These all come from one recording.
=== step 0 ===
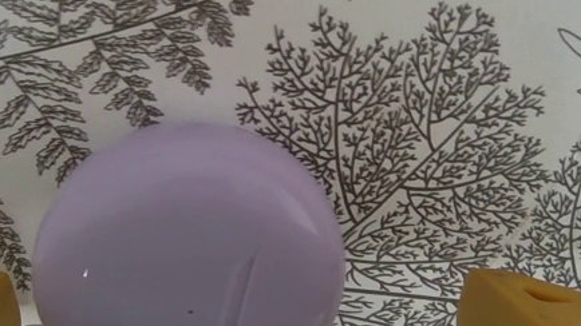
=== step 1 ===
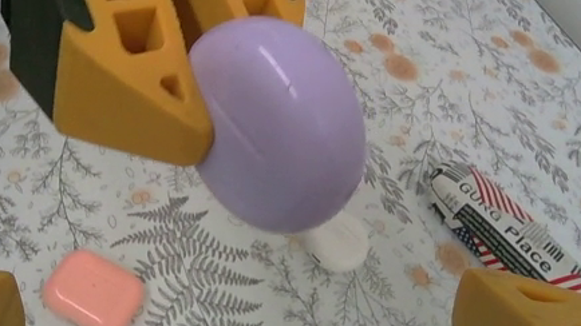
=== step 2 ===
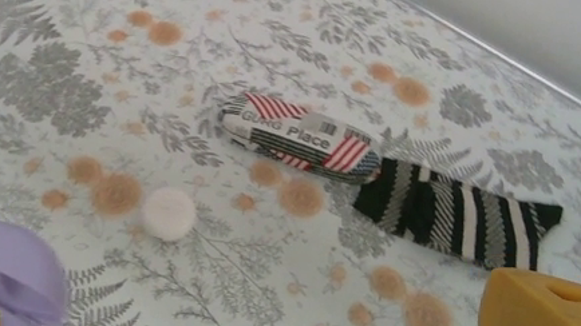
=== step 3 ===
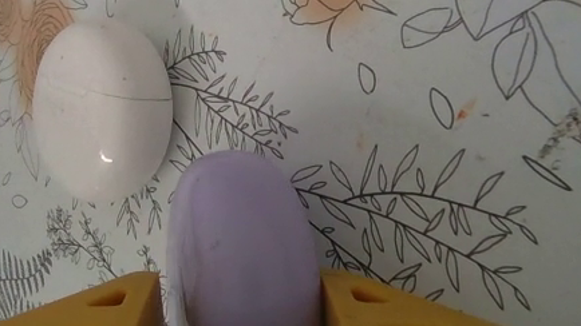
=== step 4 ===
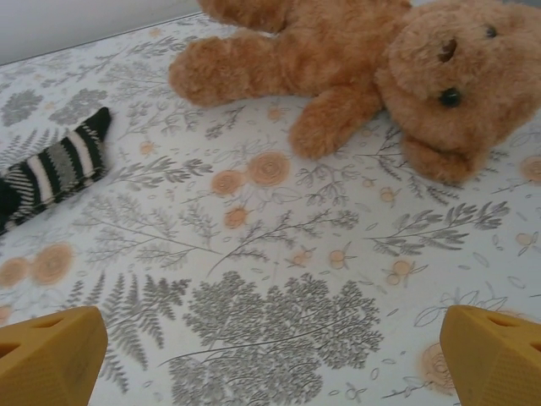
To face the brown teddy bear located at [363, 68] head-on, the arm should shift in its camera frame up.
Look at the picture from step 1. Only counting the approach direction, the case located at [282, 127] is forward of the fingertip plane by 2cm.
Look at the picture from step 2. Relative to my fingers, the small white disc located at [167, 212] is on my left.
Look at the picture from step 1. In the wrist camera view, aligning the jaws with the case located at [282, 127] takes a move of 1cm right and 2cm up.
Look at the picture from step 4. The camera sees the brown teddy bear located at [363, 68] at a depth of 27cm.
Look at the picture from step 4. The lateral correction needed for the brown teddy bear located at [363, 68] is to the right.
